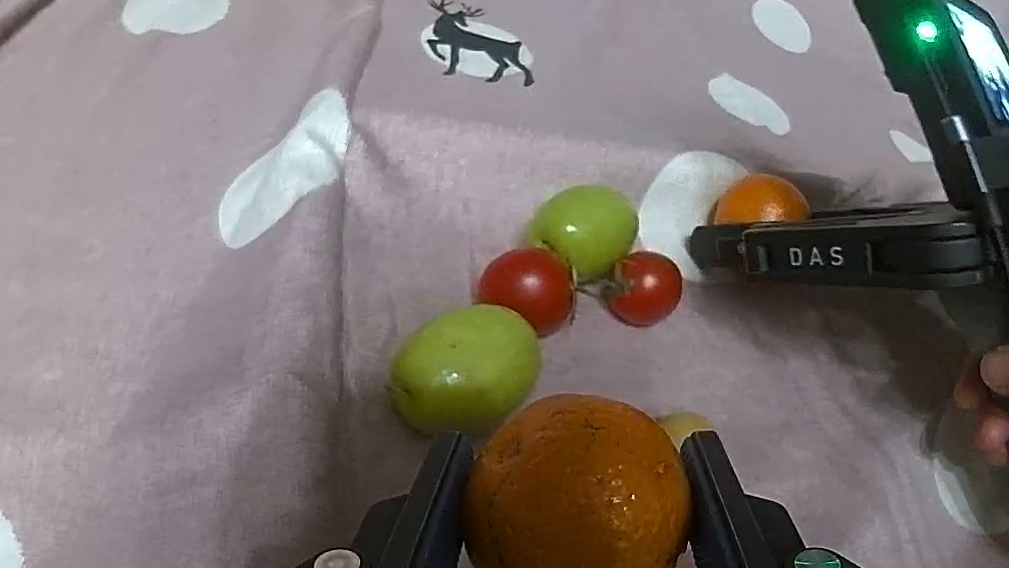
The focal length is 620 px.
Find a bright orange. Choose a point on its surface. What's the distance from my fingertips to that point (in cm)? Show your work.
Where the fingertips would meet: at (577, 448), depth ≈ 13.1 cm
Bright orange: at (575, 514), depth ≈ 9.1 cm
Forward = object depth - fingertip depth = 9.1 - 13.1 = -4.0 cm
Right of the fingertips ≈ 0.0 cm
Down from the fingertips ≈ 0.0 cm
Total distance = sqrt(forward^2 + right^2 + down^2) = sqrt((-4.0)^2 + 0.0^2 + 0.0^2) = 4.0 cm
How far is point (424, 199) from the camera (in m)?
0.226
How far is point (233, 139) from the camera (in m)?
0.227
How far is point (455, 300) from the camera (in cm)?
20.8
